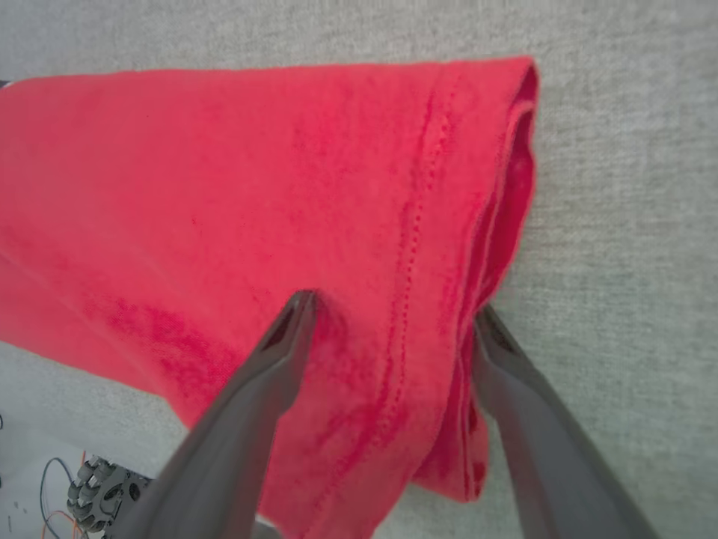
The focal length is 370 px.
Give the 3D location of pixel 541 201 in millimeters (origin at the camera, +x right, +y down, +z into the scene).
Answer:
(45, -17, 88)

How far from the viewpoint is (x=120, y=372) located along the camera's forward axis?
168 millimetres

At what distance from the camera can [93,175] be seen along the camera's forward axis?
14.5 cm

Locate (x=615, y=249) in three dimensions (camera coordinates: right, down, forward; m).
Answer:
(0.060, -0.005, 0.082)

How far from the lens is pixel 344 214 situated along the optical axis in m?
0.098

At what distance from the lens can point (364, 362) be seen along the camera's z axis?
4.14 inches

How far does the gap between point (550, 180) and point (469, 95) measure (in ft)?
0.099

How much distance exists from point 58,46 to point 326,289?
0.587 feet

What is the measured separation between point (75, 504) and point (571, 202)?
0.716 meters

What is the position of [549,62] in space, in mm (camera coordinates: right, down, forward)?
(45, -49, 84)

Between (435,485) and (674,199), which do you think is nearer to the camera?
(674,199)

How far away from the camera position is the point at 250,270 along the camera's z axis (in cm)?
12.0

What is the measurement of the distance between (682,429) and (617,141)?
2.71 inches

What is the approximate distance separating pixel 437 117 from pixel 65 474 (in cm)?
133.3

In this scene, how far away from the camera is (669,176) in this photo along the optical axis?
7.6 cm

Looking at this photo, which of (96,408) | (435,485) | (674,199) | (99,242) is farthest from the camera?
(96,408)

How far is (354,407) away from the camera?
0.110m

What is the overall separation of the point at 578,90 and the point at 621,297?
4.9 centimetres

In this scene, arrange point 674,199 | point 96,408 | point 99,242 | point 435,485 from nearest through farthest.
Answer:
point 674,199 → point 435,485 → point 99,242 → point 96,408

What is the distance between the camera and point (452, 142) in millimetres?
78

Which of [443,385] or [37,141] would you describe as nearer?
[443,385]

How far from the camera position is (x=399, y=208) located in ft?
0.288
